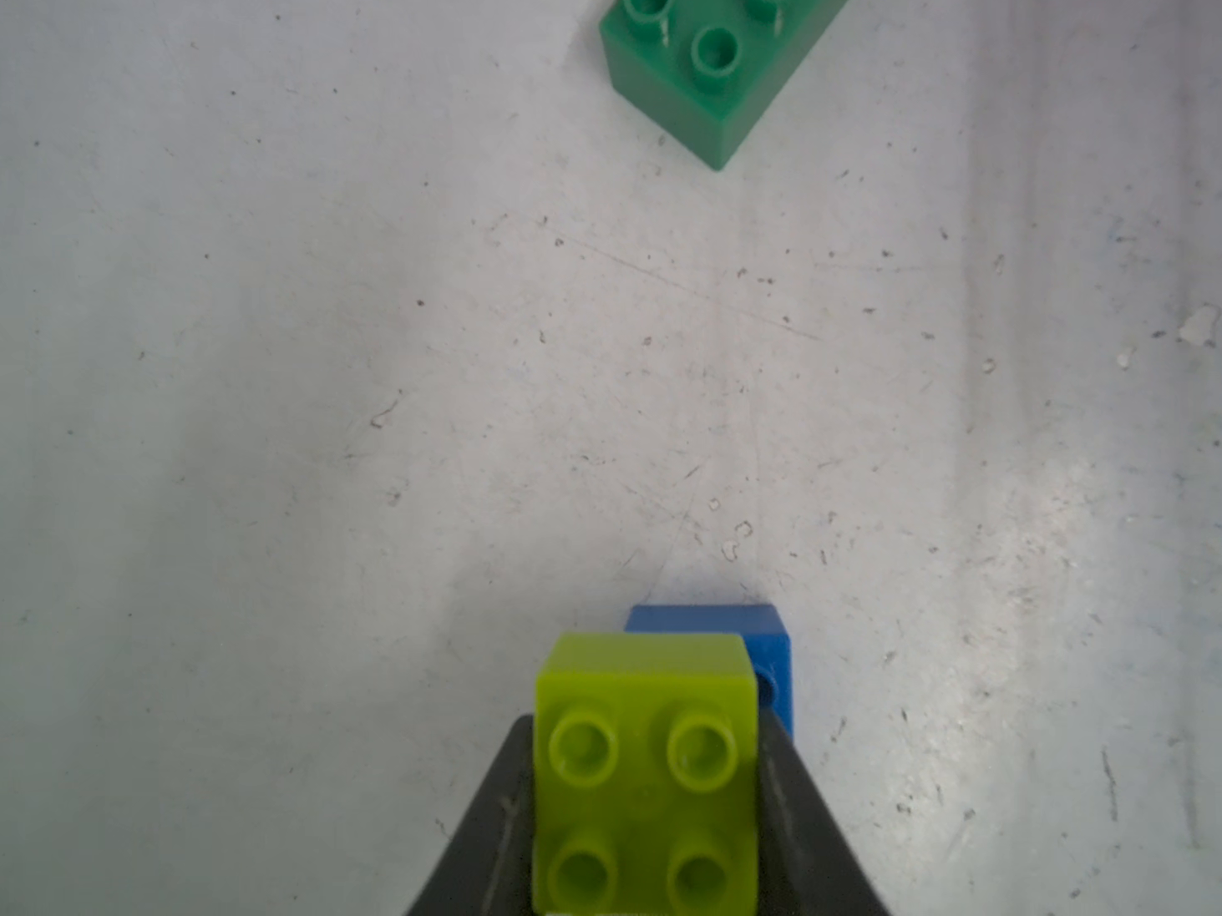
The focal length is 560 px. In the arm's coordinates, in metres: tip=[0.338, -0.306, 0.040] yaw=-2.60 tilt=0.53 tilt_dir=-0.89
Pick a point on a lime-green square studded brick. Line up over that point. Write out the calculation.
Lime-green square studded brick: pixel (644, 771)
Where the gripper would land: (642, 735)
Gap right in the image ≈ 0.003 m
Gap up in the image ≈ 0.007 m, after correcting for the viewing angle (in raw pixels, the point is below the landing spot)
Image right, in the arm's axes = (cos(yaw), sin(yaw)) = (cos(-2.60), sin(-2.60)) = (-0.857, -0.516)
Image up, in the arm's axes = (-sin(yaw), cos(yaw)) = (0.516, -0.857)
Move = gap right × image right + gap up × image up = 0.003 × (-0.857, -0.516) + 0.007 × (0.516, -0.857) = (0.001, -0.008) m
New position = tip + move = (0.338, -0.306) + (0.001, -0.008) = (0.339, -0.314) m
Distance to move = √(0.001² + (-0.008)²) = 0.008 m
Lined up before moving (within 0.02 m)? 0.008 < 0.02, so yes
